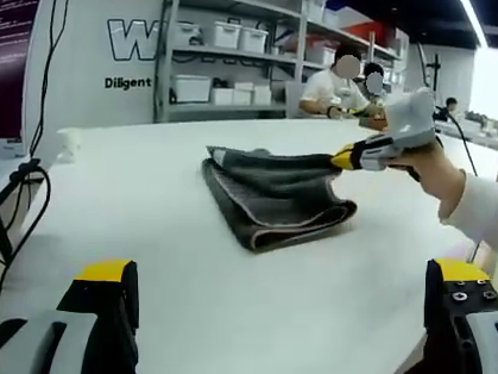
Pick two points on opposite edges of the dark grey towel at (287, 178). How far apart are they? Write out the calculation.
True size: about 20.4 cm
Opposite edges: (219, 210), (329, 160)
Size in the image = sqrt((329 - 219)^2 + (210 - 160)^2) = 121 px
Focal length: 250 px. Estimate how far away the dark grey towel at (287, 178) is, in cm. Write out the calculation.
Depth = focal length * true size / size in the image = 250 * 20.4 / 121 = 42.1 cm
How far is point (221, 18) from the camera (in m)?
2.683
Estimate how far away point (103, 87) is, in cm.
210.7
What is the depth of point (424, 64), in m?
1.913
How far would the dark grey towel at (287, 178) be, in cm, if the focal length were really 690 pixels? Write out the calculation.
Depth = focal length * true size / size in the image = 690 * 20.4 / 121 = 116.3 cm
